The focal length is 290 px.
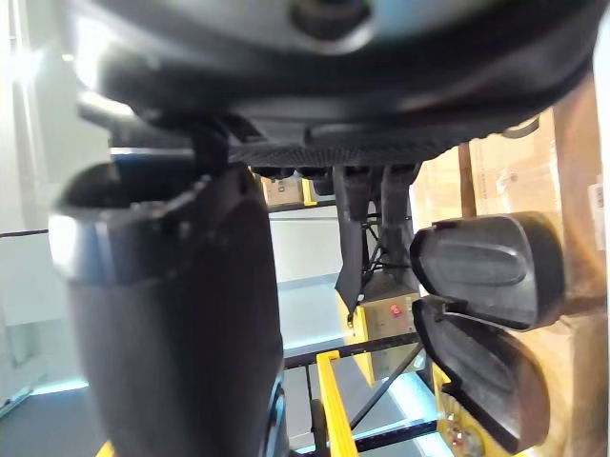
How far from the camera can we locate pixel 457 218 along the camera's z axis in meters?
0.47

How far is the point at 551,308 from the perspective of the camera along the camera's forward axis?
1.056ft

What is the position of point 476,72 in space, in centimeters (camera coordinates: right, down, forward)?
(2.6, -2.6, 4.7)

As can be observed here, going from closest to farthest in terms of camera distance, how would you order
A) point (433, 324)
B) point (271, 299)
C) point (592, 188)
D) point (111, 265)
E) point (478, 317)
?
point (111, 265), point (271, 299), point (592, 188), point (478, 317), point (433, 324)

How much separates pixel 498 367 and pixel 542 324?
5.05 inches

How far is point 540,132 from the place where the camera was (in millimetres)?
305

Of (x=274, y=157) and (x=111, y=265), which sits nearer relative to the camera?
(x=111, y=265)

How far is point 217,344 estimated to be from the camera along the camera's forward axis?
0.162ft

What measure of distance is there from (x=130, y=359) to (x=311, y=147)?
4.9 centimetres

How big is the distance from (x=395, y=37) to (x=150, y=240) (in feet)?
0.15

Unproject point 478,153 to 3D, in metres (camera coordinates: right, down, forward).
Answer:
(0.238, -0.116, 0.414)

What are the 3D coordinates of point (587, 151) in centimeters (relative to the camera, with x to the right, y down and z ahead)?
(26.7, -8.1, 27.8)

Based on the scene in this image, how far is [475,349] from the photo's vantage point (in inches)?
18.47

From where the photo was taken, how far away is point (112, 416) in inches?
1.72

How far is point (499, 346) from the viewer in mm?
428

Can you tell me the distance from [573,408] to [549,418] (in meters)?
0.04

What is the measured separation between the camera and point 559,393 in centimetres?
35.6

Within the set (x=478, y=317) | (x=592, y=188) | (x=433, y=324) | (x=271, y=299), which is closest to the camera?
(x=271, y=299)

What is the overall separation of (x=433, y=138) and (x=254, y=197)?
0.133 ft

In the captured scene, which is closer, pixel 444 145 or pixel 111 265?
pixel 111 265

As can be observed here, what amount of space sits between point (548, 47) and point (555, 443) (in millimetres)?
510

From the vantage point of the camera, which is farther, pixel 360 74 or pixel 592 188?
pixel 592 188

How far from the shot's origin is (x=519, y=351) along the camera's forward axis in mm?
405
